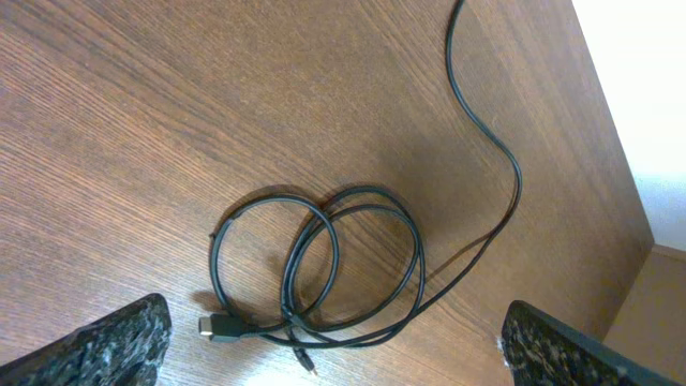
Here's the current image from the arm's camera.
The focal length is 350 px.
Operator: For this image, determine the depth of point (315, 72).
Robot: approx. 28.7 cm
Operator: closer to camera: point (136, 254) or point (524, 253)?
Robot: point (136, 254)
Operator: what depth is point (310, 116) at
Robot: approx. 29.2 cm
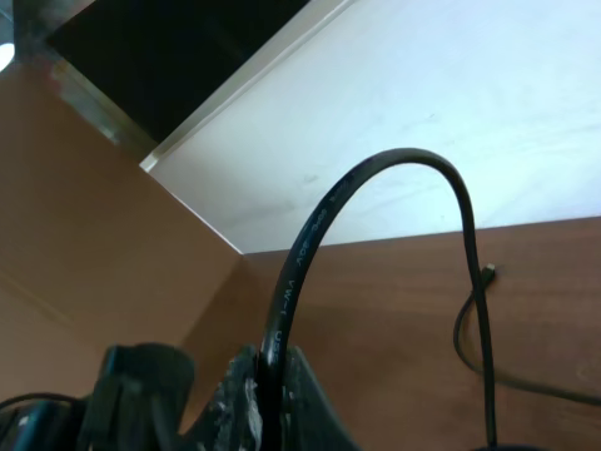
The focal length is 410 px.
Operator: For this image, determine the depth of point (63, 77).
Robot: approx. 100.6 cm
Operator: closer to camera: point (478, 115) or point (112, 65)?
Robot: point (478, 115)
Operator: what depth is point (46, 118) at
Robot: approx. 96.5 cm
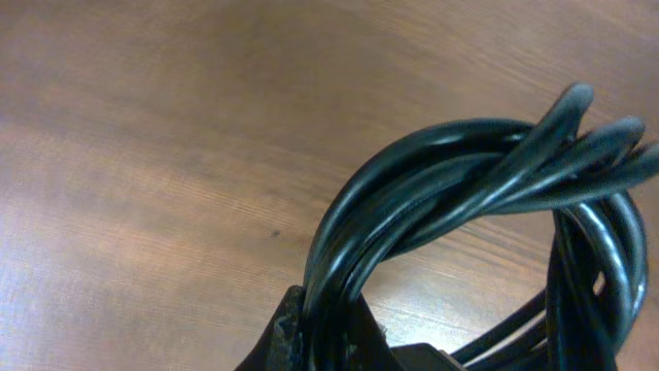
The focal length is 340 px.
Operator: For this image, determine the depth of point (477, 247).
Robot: approx. 31.9 cm
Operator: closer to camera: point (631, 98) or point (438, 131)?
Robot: point (438, 131)
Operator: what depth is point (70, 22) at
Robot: approx. 24.2 cm
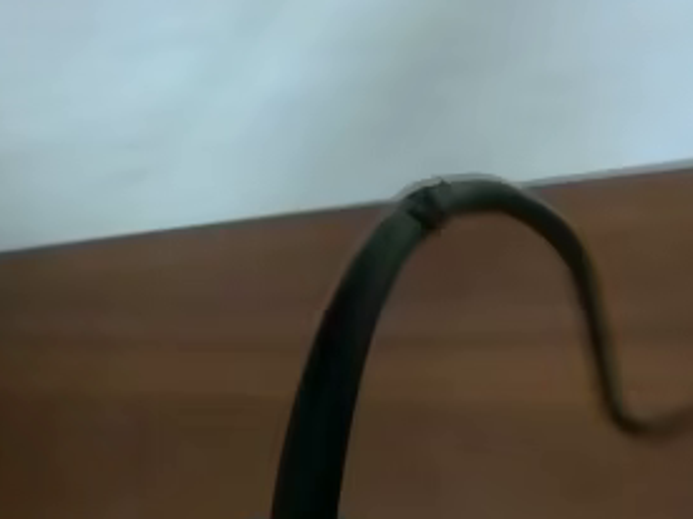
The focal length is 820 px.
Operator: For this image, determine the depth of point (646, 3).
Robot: approx. 39.0 cm
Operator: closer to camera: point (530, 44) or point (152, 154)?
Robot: point (530, 44)
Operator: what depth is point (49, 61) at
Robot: approx. 52.8 cm
